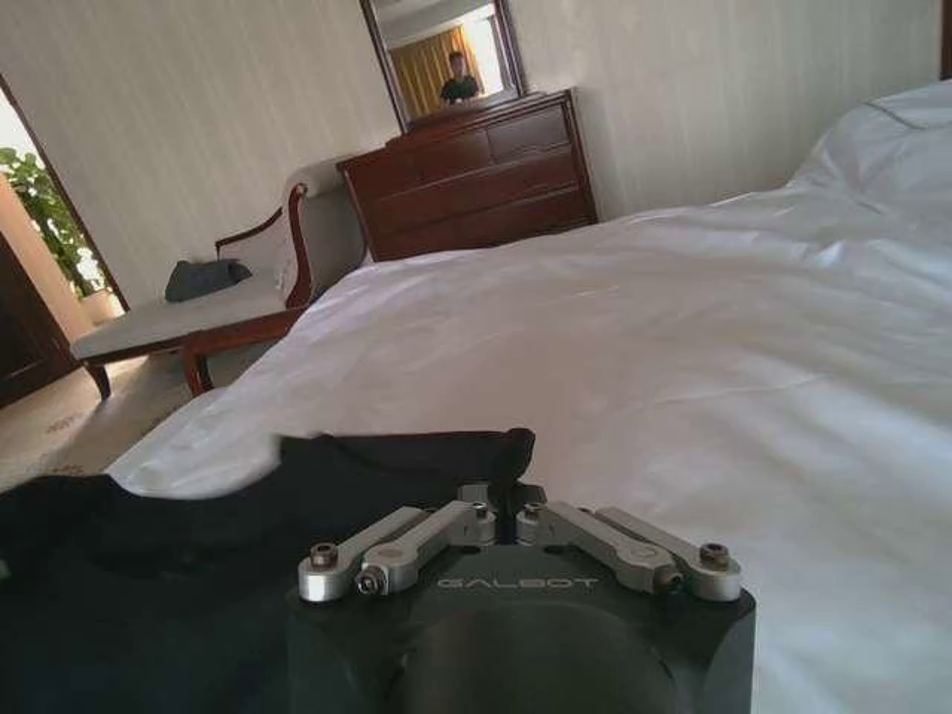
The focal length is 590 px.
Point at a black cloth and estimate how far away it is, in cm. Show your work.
Pixel: (194, 281)
Edges: (168, 281), (244, 278)
Apparent size = sqrt((244 - 168)^2 + (281 - 278)^2) = 76 px
Real size ≈ 42.7 cm
Distance from the camera = focal length * real size / apparent size = 590 * 42.7 / 76 = 331.5 cm
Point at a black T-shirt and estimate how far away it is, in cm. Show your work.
Pixel: (454, 89)
Edges: (441, 92), (476, 84)
Apparent size = sqrt((476 - 441)^2 + (92 - 84)^2) = 36 px
Real size ≈ 18.2 cm
Distance from the camera = focal length * real size / apparent size = 590 * 18.2 / 36 = 298.3 cm
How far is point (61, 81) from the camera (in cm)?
336.8
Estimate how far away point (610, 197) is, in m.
3.057
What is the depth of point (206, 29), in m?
3.090
